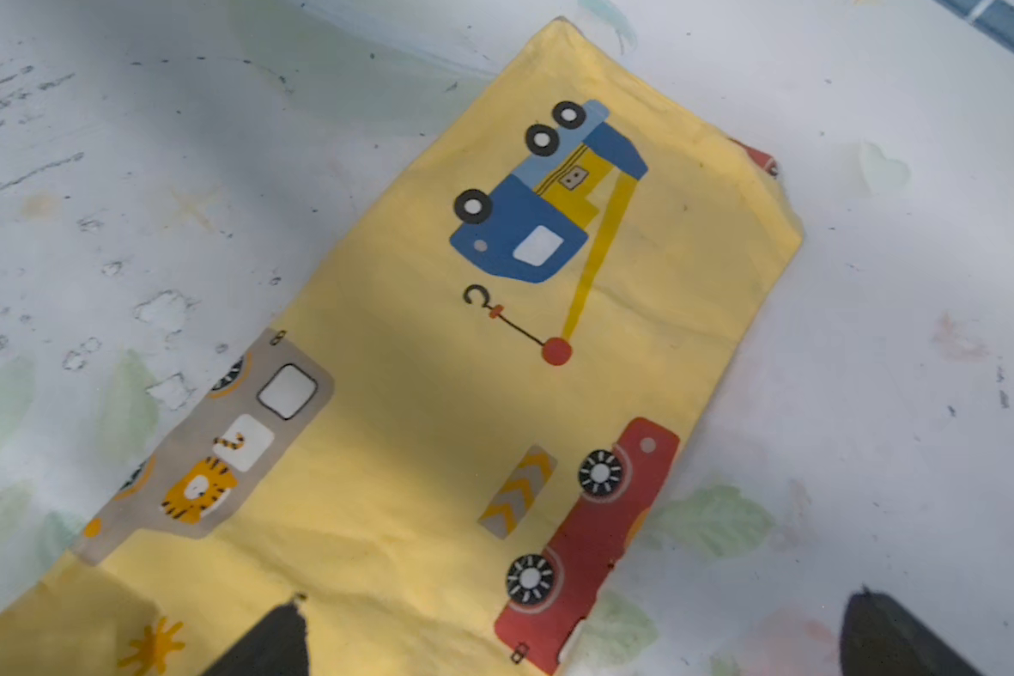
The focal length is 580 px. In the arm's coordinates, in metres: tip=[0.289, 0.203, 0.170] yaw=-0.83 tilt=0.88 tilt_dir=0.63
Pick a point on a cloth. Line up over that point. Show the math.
Cloth: pixel (415, 469)
Where the gripper would land: (510, 584)
Error right in the picture ~ -0.044 m
Error up in the picture ~ 0.043 m
Picture right, in the arm's axes = (cos(yaw), sin(yaw)) = (cos(-0.83), sin(-0.83)) = (0.675, -0.738)
Picture up, in the arm's axes = (-sin(yaw), cos(yaw)) = (0.738, 0.675)
Move = error right * picture right + error up * picture up = -0.044 * (0.675, -0.738) + 0.043 * (0.738, 0.675) = (0.002, 0.061) m
Target = tip + move = (0.289, 0.203) + (0.002, 0.061) = (0.291, 0.264) m
Distance to move = sqrt(0.002**2 + 0.061**2) = 0.061 m
Lined up before the move (within 0.02 m)? 0.061 >= 0.02, so no
